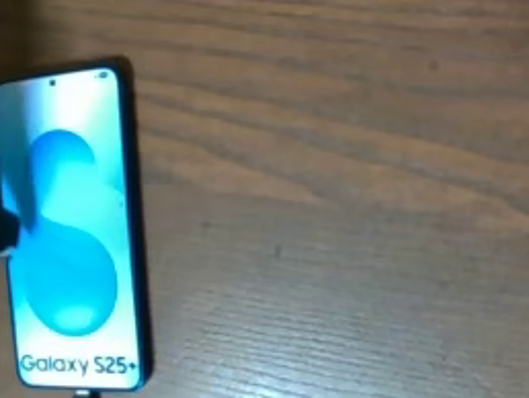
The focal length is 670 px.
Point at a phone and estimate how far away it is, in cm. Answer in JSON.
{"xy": [66, 120], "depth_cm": 31.8}
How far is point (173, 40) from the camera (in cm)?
30.8
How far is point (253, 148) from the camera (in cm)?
30.3
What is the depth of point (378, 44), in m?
0.281
